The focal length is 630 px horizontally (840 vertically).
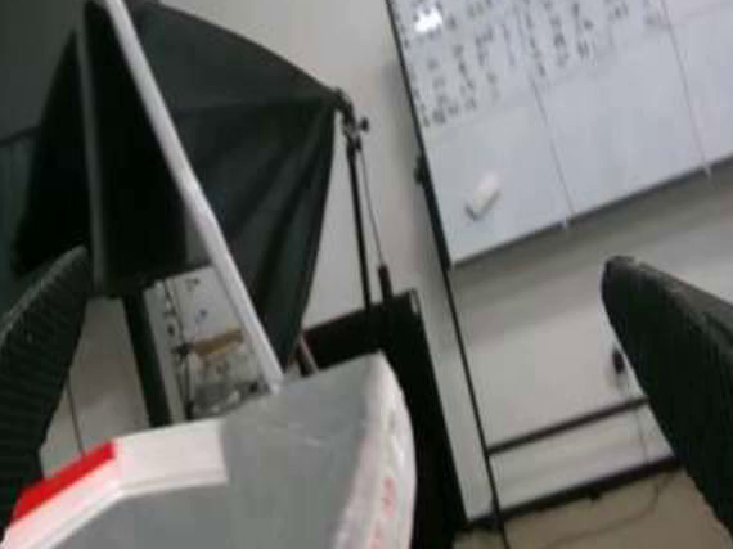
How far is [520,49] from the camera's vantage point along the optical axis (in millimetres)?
2398

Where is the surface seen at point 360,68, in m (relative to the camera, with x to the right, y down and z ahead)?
(-0.028, -0.669, 2.710)

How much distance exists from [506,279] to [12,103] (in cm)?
225.5

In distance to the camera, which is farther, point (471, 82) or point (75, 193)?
point (471, 82)

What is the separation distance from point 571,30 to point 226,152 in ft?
5.333

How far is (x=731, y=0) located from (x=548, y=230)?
2.848 ft

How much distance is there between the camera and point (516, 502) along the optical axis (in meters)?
2.866

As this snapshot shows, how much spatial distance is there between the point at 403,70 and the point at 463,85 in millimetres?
233

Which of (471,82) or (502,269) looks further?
(502,269)

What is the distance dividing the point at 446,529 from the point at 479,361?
1.829ft

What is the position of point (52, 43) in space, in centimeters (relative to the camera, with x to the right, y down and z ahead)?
(-54.9, -30.3, 102.5)

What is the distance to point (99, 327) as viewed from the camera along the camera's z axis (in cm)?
127.7

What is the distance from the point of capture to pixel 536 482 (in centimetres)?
285.7

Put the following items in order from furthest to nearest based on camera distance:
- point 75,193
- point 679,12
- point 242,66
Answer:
point 679,12
point 242,66
point 75,193

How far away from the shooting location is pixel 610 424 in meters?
2.821

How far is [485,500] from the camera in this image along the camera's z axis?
2.829 m

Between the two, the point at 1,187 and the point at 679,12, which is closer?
the point at 1,187

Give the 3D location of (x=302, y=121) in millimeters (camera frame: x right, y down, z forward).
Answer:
(-138, -246, 1332)

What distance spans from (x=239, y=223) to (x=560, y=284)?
1.921 meters

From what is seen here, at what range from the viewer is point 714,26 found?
92.97 inches

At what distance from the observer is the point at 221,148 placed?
48.16 inches

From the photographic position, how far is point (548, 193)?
7.977 ft

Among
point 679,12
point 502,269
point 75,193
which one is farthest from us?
point 502,269
